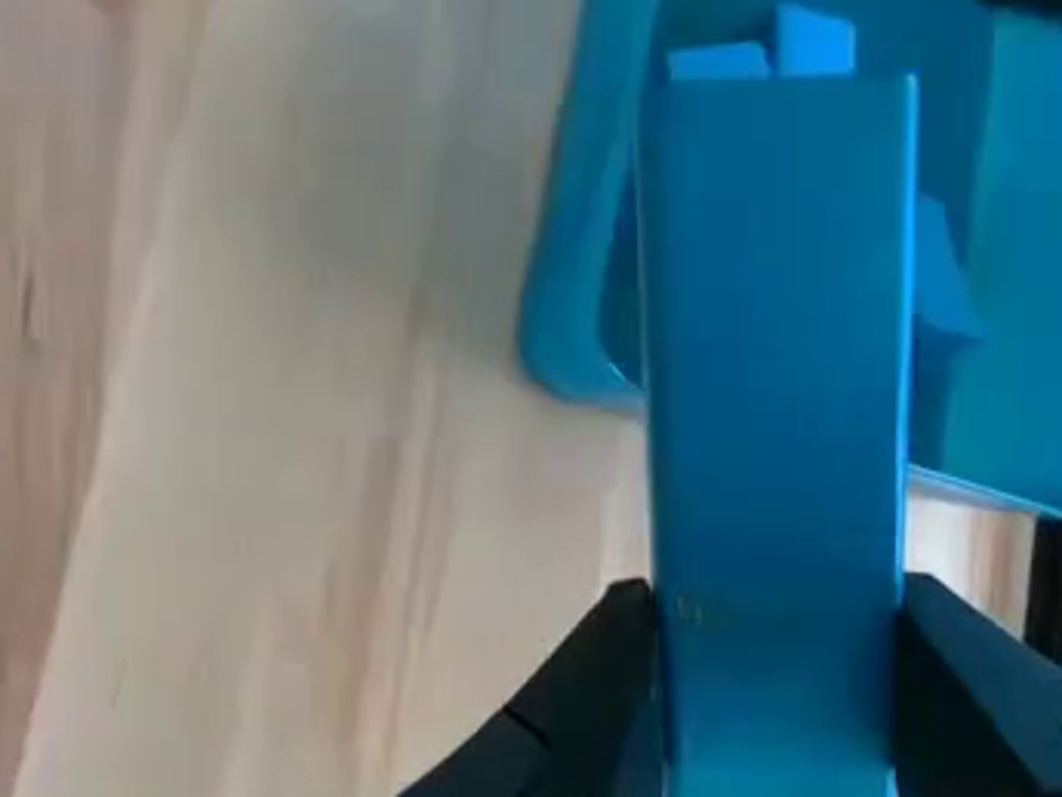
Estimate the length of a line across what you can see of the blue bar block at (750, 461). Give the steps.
Actual size ≈ 2.3 cm
Edge pixels: (651, 461), (903, 461)
Size in pixels = 903 − 651 = 252 px
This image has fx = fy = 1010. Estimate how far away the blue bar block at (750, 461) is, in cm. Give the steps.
Depth = focal length × actual size / size in pixels = 1010 × 2.3 / 252 = 9.2 cm
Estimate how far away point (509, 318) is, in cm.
28.4
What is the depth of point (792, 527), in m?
0.091
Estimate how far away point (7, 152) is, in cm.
22.4
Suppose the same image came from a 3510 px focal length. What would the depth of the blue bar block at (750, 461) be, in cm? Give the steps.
Depth = focal length × actual size / size in pixels = 3510 × 2.3 / 252 = 32.0 cm
